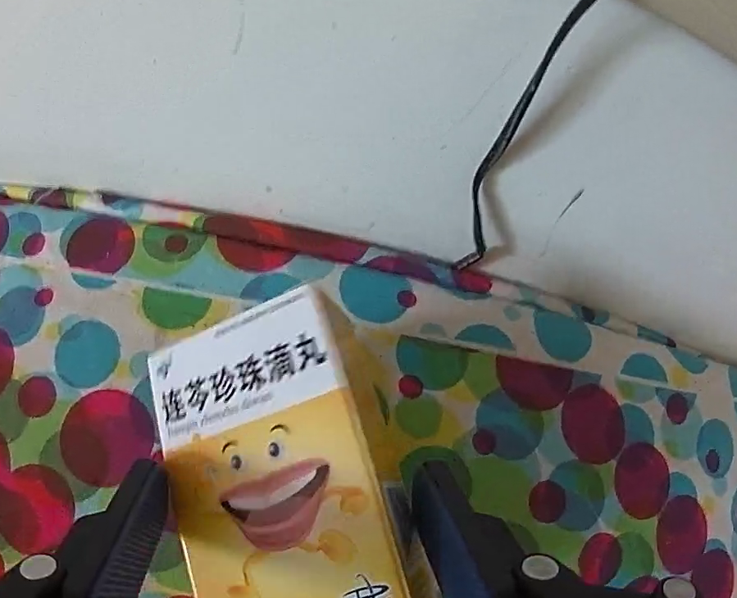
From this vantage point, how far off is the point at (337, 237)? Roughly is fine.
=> roughly 6 inches
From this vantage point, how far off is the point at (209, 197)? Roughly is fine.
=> roughly 6 inches
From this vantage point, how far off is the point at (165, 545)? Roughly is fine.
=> roughly 4 inches
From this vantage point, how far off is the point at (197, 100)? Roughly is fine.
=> roughly 4 inches
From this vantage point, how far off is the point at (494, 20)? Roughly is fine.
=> roughly 3 inches
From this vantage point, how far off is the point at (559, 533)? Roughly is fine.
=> roughly 5 inches
